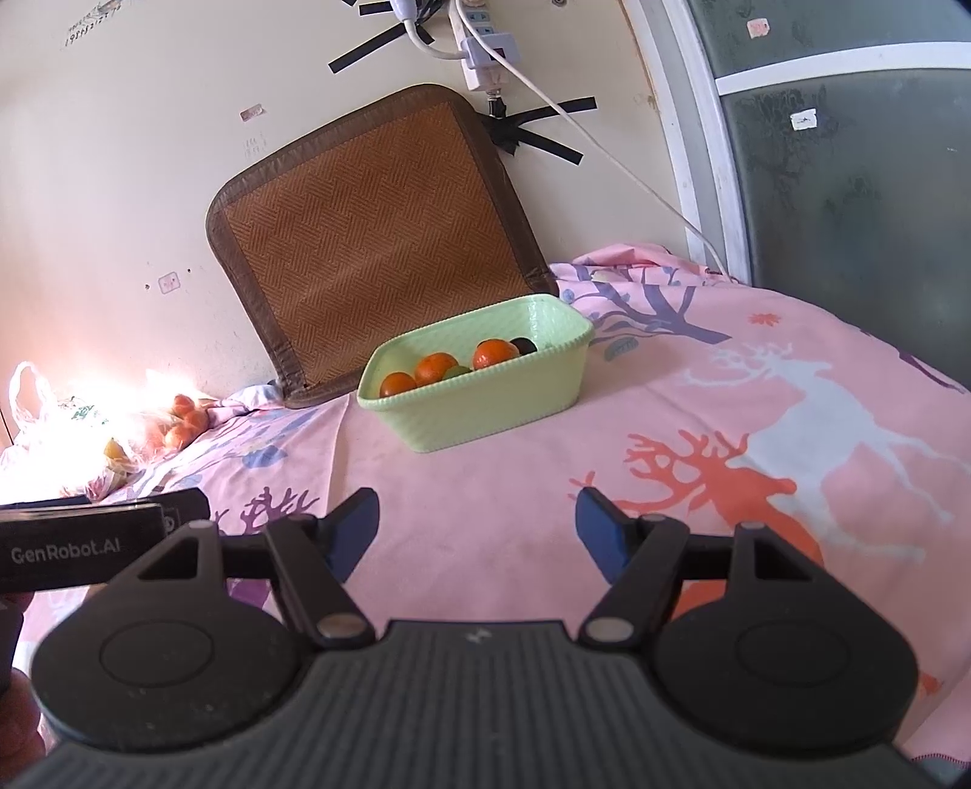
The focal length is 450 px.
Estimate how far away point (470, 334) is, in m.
0.442
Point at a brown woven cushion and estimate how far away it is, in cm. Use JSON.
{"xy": [382, 226], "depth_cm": 53.9}
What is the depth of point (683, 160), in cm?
54.7
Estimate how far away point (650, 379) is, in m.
0.321
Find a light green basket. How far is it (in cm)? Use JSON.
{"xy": [514, 392], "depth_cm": 30.0}
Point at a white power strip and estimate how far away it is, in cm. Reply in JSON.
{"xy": [490, 77], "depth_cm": 46.9}
